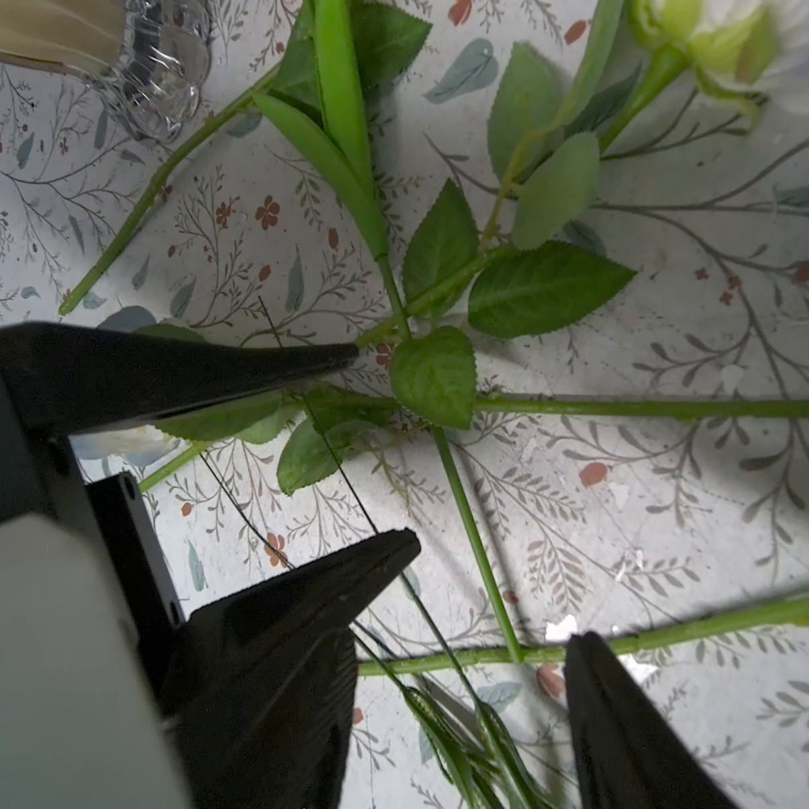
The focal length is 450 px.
Input: If the gripper were lined up over the green stem at x=239, y=105 but meant to reach the flower stem at x=441, y=442, which way should it shift in the image, right or left?
Output: right
Input: If the robot's leftward approach in the camera view was meant to end in line with the green stem at x=239, y=105, which error did it make, overshot or stopped short?
Output: stopped short
